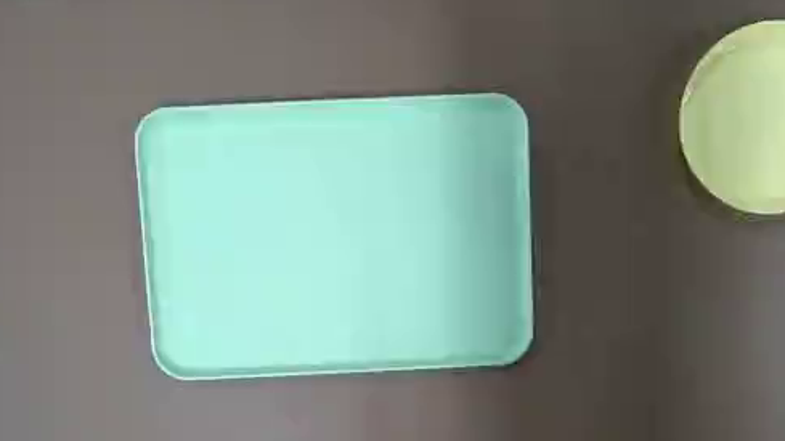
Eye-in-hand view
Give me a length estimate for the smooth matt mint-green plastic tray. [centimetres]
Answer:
38.5 cm
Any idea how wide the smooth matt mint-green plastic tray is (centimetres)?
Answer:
27.0 cm
